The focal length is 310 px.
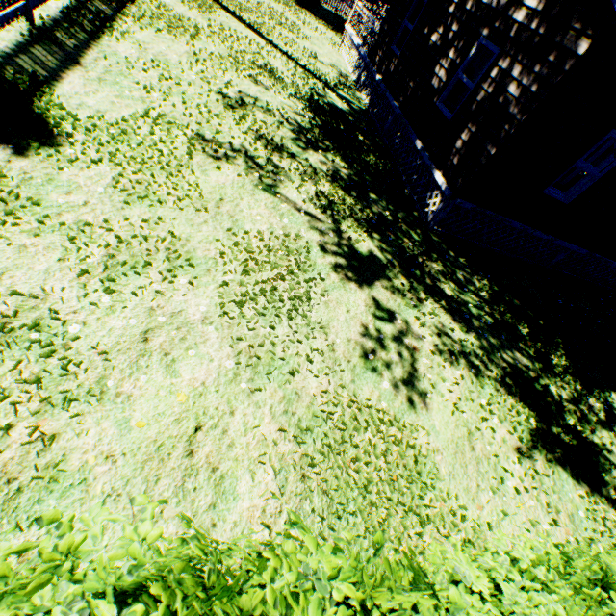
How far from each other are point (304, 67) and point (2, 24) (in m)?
9.54

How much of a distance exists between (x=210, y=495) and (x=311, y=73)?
1431 centimetres

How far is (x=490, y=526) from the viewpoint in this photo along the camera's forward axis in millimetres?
3930

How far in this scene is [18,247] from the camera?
3.60 m

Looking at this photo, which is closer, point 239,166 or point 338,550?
point 338,550

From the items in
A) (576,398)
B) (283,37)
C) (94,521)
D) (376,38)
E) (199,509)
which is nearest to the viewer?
(94,521)

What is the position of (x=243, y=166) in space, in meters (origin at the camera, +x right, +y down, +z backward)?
(-1.35, -3.00, -6.51)

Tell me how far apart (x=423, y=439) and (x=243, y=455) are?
8.37 feet

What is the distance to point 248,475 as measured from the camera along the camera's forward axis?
10.5 ft

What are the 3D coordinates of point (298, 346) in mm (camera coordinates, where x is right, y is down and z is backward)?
(-131, 544, -4410)

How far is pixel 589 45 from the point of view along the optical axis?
5262mm

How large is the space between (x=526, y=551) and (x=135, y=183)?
6286 mm

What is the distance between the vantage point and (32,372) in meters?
2.96

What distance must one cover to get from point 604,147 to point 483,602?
18603mm

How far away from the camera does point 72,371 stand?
311cm

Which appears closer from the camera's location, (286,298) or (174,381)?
(174,381)

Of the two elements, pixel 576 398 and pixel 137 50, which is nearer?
pixel 576 398

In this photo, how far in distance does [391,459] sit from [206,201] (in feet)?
16.2

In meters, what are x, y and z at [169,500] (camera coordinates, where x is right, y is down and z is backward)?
(-1.27, 1.76, -2.83)

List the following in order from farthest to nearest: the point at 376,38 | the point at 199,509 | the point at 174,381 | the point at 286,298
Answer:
the point at 376,38, the point at 286,298, the point at 174,381, the point at 199,509

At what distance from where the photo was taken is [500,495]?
4.34 meters

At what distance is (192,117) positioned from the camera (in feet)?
22.0

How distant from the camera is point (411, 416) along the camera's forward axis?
14.8ft
